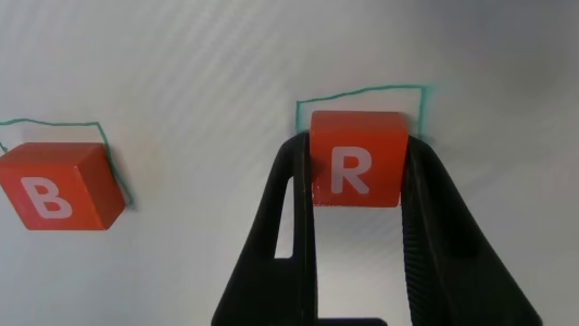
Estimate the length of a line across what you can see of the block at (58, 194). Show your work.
Physical size ≈ 3.2 cm
Edges: (58, 142), (58, 229)
Size in the image = 229 − 142 = 87 px
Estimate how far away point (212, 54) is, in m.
0.11
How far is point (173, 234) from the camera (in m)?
0.15
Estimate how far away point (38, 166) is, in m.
0.11
